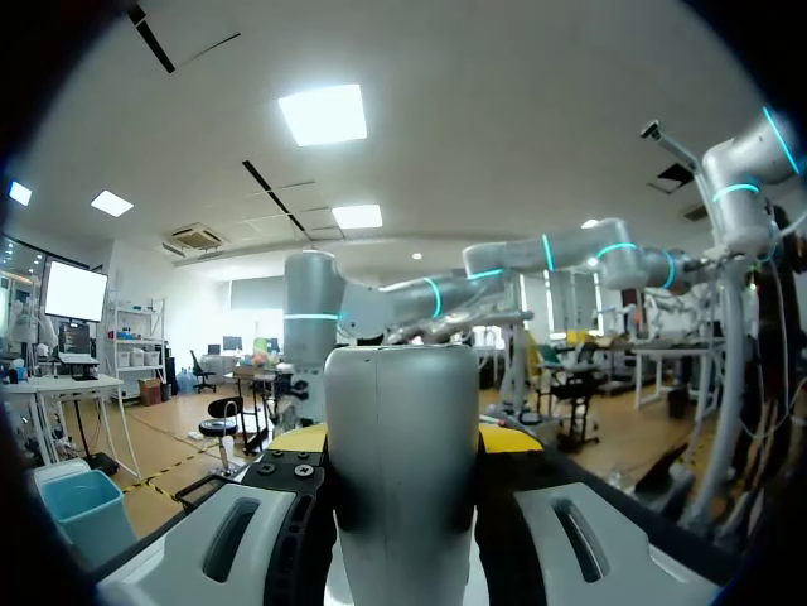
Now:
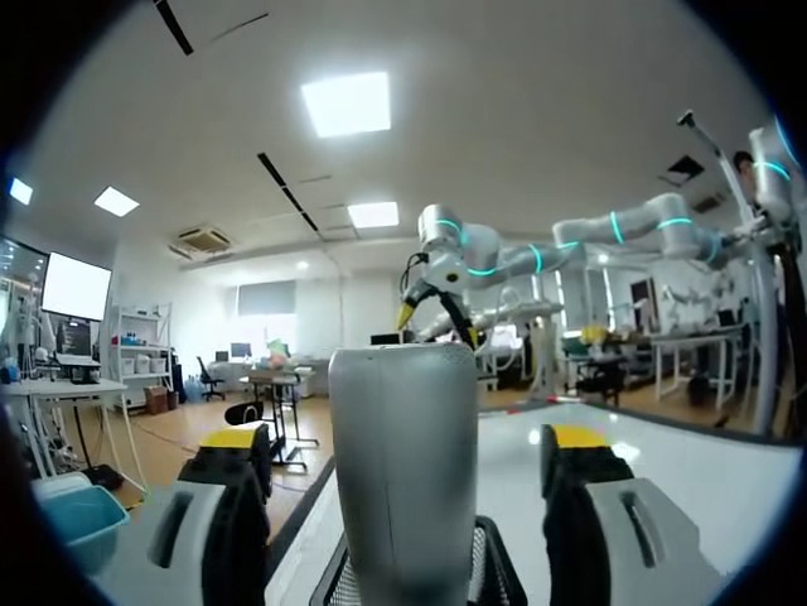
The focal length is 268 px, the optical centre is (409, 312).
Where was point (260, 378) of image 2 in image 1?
[243, 374]
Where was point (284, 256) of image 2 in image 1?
[273, 254]
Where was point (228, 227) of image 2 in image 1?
[219, 227]
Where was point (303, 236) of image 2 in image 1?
[290, 236]
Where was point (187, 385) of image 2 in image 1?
[179, 377]
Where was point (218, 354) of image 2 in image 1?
[210, 347]
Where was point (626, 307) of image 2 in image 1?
[612, 312]
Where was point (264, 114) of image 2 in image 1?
[246, 125]
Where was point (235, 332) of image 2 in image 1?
[227, 325]
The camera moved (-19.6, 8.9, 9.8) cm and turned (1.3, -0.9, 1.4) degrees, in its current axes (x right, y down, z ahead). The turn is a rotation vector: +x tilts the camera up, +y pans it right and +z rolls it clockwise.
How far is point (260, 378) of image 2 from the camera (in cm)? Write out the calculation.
Match in image 1: (243, 374)
Lens distortion: too large to triangulate
Depth by eye ≈ 179.3 cm
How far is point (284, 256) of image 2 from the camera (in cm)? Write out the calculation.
Match in image 1: (273, 254)
Lens distortion: too large to triangulate
Depth by eye ≈ 403.5 cm
